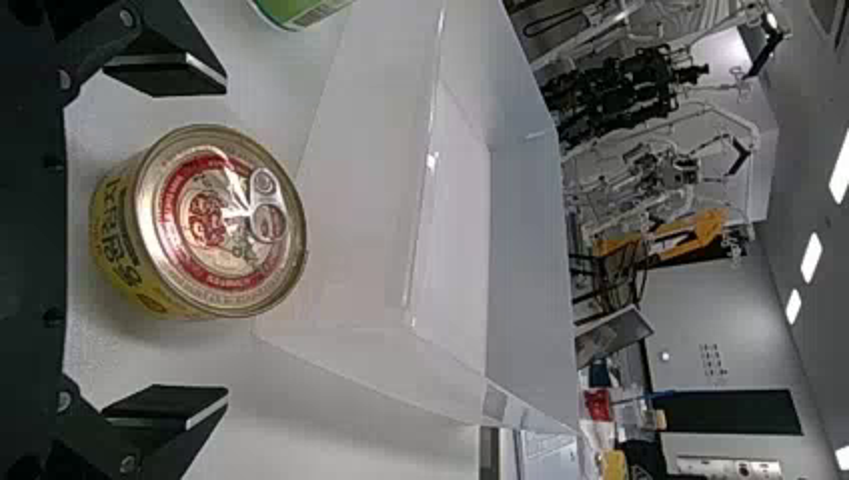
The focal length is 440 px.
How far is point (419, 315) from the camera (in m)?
0.330
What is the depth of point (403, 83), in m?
0.225
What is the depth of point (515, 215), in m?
0.484
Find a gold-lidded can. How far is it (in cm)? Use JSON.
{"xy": [199, 235], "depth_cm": 15.7}
